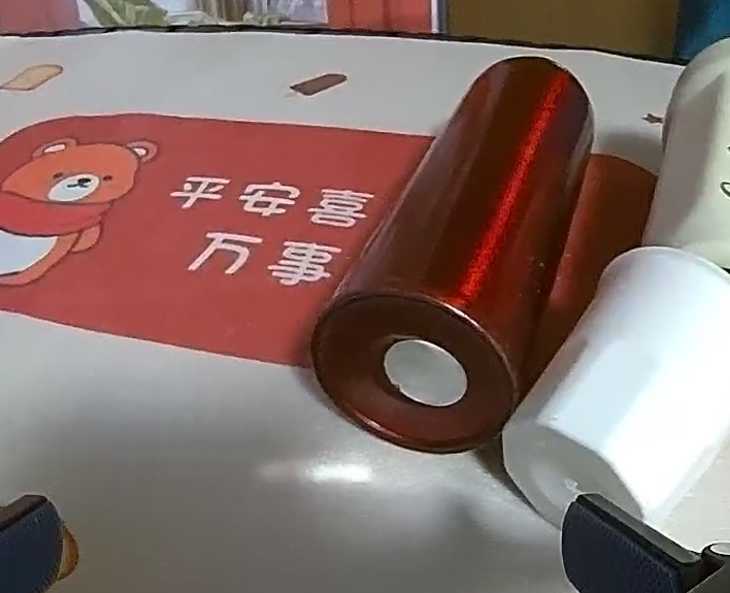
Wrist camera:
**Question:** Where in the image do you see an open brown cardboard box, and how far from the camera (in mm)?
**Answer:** not visible

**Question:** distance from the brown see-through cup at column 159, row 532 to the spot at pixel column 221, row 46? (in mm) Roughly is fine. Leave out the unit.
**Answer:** not in this picture

